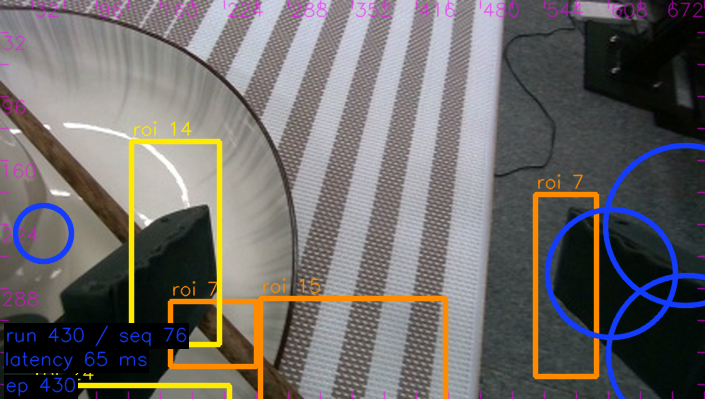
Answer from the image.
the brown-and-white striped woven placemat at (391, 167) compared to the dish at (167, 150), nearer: the dish
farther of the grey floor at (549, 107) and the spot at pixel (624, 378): the grey floor at (549, 107)
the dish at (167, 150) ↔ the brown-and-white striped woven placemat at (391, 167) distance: 9.1 cm
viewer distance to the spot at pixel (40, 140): 12.7 cm
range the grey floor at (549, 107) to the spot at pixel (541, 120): 6.3 cm
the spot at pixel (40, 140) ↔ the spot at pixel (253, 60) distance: 9.0 cm
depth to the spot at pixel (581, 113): 105.4 cm
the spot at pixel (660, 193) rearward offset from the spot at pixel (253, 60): 81.6 cm
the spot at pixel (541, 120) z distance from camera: 102.2 cm
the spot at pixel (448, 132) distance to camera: 17.2 cm
